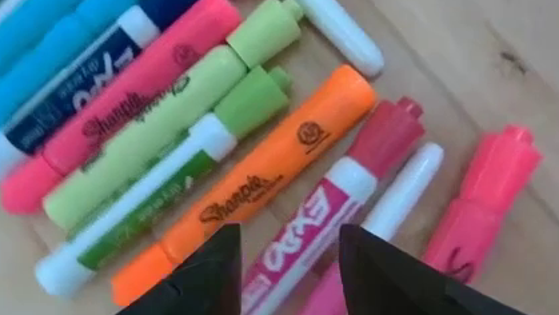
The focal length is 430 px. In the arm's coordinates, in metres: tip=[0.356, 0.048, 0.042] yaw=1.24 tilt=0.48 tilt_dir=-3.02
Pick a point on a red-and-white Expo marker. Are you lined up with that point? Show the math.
Red-and-white Expo marker: at (302, 235)
Spot straight below the gripper: (305, 225)
Gap right in the picture ≈ -0.001 m
Gap up in the picture ≈ -0.003 m
Picture right, in the arm's axes = (cos(yaw), sin(yaw)) = (cos(1.24), sin(1.24)) = (0.325, 0.946)
Picture up, in the arm's axes = (-sin(yaw), cos(yaw)) = (-0.946, 0.325)
Move = gap right * picture right + gap up * picture up = -0.001 * (0.325, 0.946) + (-0.003) * (-0.946, 0.325) = (0.003, -0.002) m
Goal = tip + move = (0.356, 0.048) + (0.003, -0.002) = (0.359, 0.046) m
Distance to move = sqrt(0.003^2 + (-0.002)^2) = 0.004 m
Lined up (within 0.02 m)? 0.004 < 0.02, so yes
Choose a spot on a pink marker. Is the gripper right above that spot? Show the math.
Pink marker: at (487, 188)
Spot straight below the gripper: (305, 225)
Gap right in the picture ≈ 0.059 m
Gap up in the picture ≈ 0.013 m
Picture right, in the arm's axes = (cos(yaw), sin(yaw)) = (cos(1.24), sin(1.24)) = (0.325, 0.946)
Picture up, in the arm's axes = (-sin(yaw), cos(yaw)) = (-0.946, 0.325)
Move = gap right * picture right + gap up * picture up = 0.059 * (0.325, 0.946) + 0.013 * (-0.946, 0.325) = (0.007, 0.060) m
Goal = tip + move = (0.356, 0.048) + (0.007, 0.060) = (0.363, 0.108) m
Distance to move = sqrt(0.007^2 + 0.060^2) = 0.060 m
Lined up (within 0.02 m)? 0.060 >= 0.02, so no
